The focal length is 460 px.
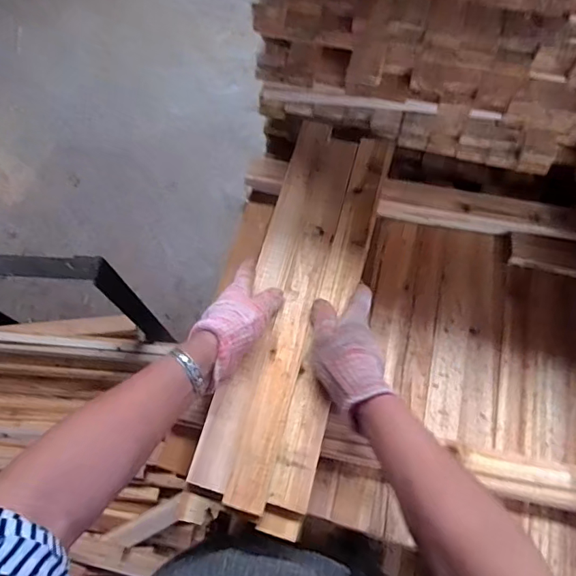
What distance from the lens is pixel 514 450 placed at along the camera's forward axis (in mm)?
553

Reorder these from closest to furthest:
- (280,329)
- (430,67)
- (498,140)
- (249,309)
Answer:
(249,309), (280,329), (430,67), (498,140)

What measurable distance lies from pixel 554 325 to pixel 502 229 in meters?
0.146

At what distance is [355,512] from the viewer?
52.1 cm

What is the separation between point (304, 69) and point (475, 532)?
22.59 inches

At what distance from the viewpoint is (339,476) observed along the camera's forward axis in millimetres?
537

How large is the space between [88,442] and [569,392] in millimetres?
557

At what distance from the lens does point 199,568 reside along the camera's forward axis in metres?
0.476

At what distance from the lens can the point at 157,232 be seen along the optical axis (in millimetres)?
2386

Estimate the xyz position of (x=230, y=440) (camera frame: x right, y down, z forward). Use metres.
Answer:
(-0.061, 0.162, 0.484)

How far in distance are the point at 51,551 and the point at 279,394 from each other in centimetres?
26.1

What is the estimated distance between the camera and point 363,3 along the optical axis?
0.566 m

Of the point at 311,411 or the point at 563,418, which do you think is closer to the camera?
the point at 311,411

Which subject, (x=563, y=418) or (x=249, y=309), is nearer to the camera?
(x=249, y=309)

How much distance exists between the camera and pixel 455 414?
1.872ft

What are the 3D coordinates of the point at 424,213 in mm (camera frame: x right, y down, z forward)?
(192, -105, 669)

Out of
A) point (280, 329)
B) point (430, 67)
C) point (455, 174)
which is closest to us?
point (280, 329)

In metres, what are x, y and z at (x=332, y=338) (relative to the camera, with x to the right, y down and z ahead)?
(0.047, 0.054, 0.490)

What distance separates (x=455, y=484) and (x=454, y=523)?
0.102ft

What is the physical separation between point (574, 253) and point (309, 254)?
35.4cm

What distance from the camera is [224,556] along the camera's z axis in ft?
1.603

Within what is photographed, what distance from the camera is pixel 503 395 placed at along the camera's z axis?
1.909 feet

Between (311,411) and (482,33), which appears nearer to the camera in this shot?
(311,411)
